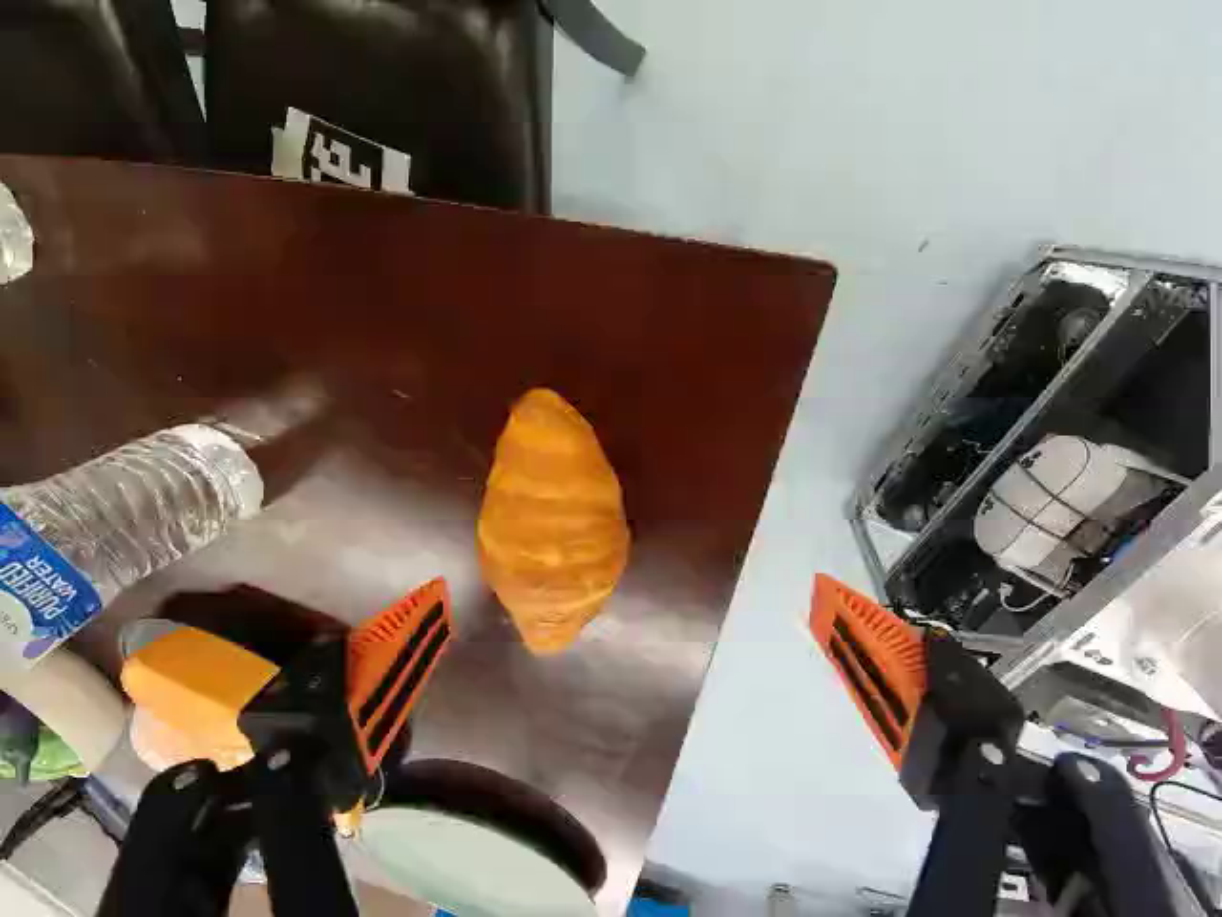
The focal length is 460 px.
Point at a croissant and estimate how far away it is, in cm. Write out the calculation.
Location: (554, 535)
Endpoints: (478, 534), (622, 505)
Size in the image = √((622 - 478)² + (534 - 505)²) = 147 px
Actual size ≈ 6.4 cm
Depth = focal length × actual size / size in the image = 460 × 6.4 / 147 = 20.0 cm
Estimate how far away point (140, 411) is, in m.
0.263
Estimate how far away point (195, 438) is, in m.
0.245
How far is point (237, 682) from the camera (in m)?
0.324
